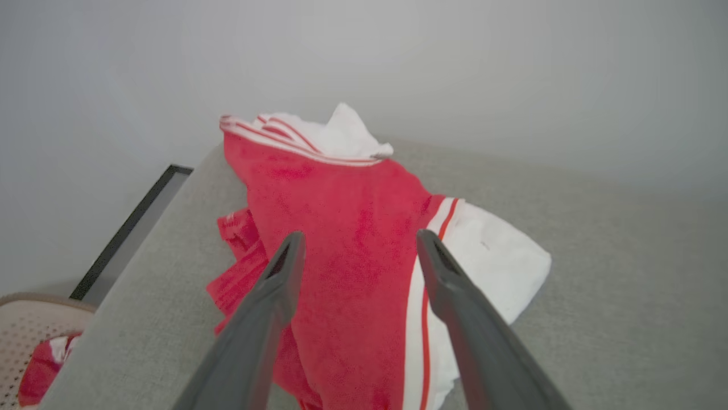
camera distance: the spot at (352, 378) less than the spot at (483, 233)?
(a) Yes (b) No
-> a
camera distance: the spot at (238, 265) less than the spot at (412, 317)?
(a) No (b) Yes
-> a
camera distance: the spot at (245, 337) less than the spot at (601, 304)?
(a) No (b) Yes
-> b
need distance the spot at (238, 265) to the spot at (245, 337)
(a) 13.2 inches (b) 7.6 inches
-> b
Is it more than 4 inches from the camera to the spot at (553, 311)?
(a) No (b) Yes
-> b
Say how far the spot at (412, 317) is from the spot at (601, 304).
(a) 6.7 inches (b) 3.4 inches
-> a
